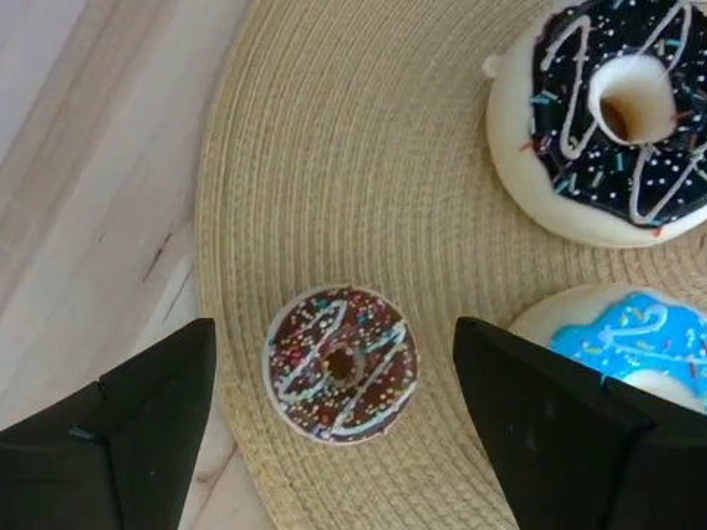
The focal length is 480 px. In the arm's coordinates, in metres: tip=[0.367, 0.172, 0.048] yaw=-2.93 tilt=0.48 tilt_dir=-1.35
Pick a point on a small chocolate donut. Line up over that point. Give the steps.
Small chocolate donut: at (339, 365)
Where the gripper would land: (338, 339)
Error right in the image ≈ 0.000 m
Error up in the image ≈ -0.008 m
Image right, in the arm's axes = (cos(yaw), sin(yaw)) = (cos(-2.93), sin(-2.93)) = (-0.978, -0.210)
Image up, in the arm's axes = (-sin(yaw), cos(yaw)) = (0.210, -0.978)
Move = error right × image right + error up × image up = 0.000 × (-0.978, -0.210) + (-0.008) × (0.210, -0.978) = (-0.002, 0.008) m
New position = tip + move = (0.367, 0.172) + (-0.002, 0.008) = (0.365, 0.180) m
Distance to move = √((-0.002)² + 0.008²) = 0.008 m
Lined up before the move (within 0.02 m)? 0.008 < 0.02, so yes
